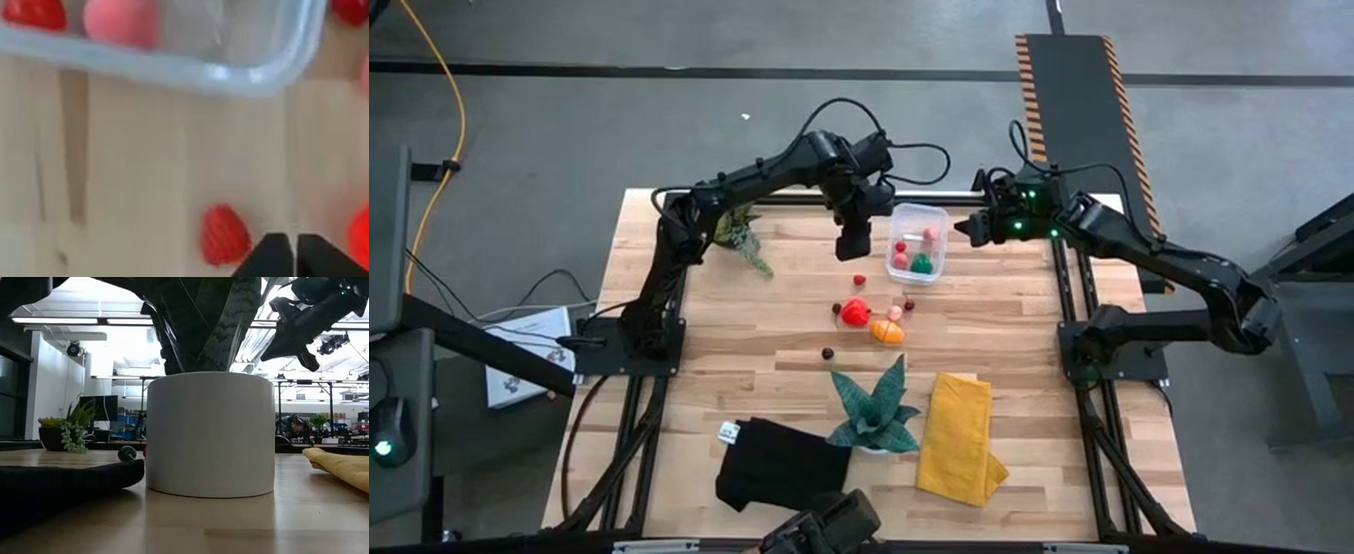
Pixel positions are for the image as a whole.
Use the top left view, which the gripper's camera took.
In camera coordinates, pixel [124, 84] has a depth of 26 cm.
Along the camera's viewing axis, pixel [186, 33] is 26 cm out.
By my estimate, pixel [47, 70] is 26 cm from the camera.
Looking through the camera, pixel [7, 145] is about 25 cm away.
By my estimate, pixel [27, 173] is 26 cm from the camera.
Relative to the camera, pixel [247, 246] sits at a depth of 25 cm.
Measured in 3D, the distance from pixel [27, 173] to pixel [186, 33] is 9 cm.
